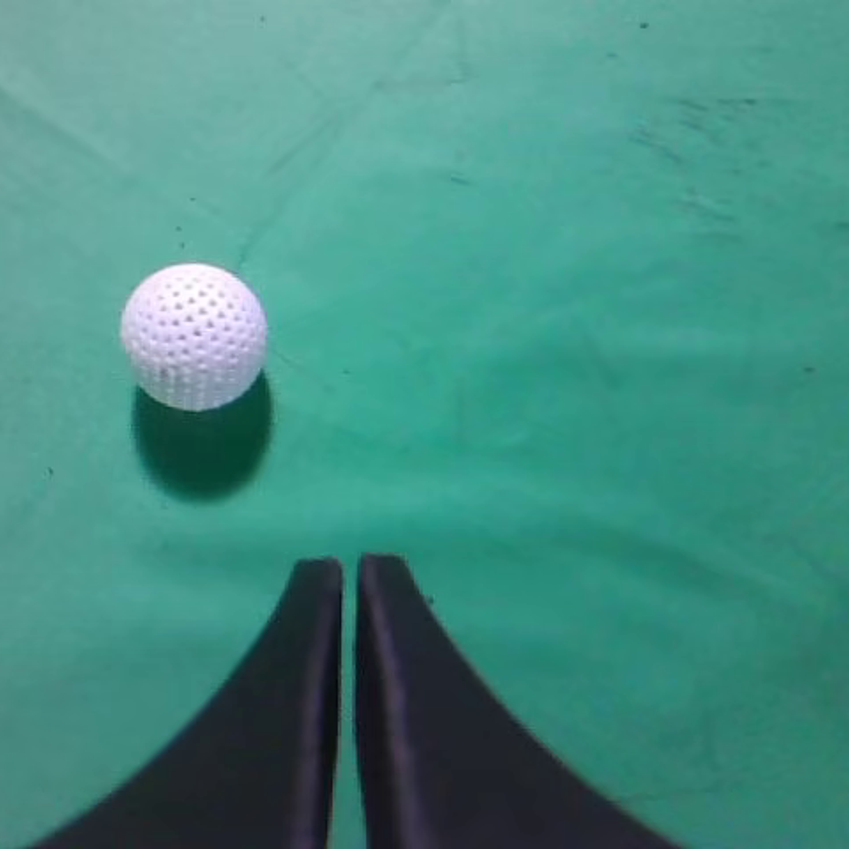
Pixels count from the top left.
Could you estimate how far the ball is from the camera?

Approx. 8.7 in.

How wide is the ball, so I know how far to open the claw?

Approx. 1.5 in.

